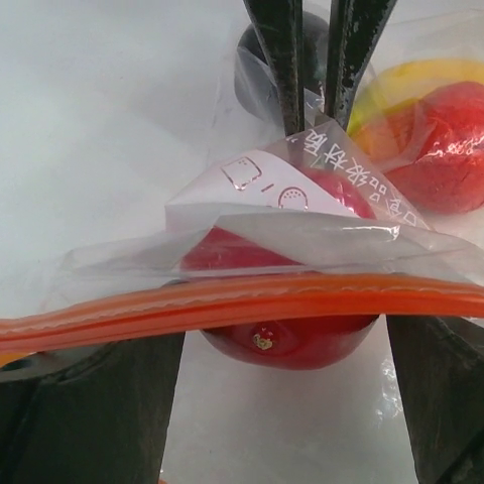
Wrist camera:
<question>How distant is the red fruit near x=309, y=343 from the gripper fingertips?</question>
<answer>About 43 millimeters.</answer>
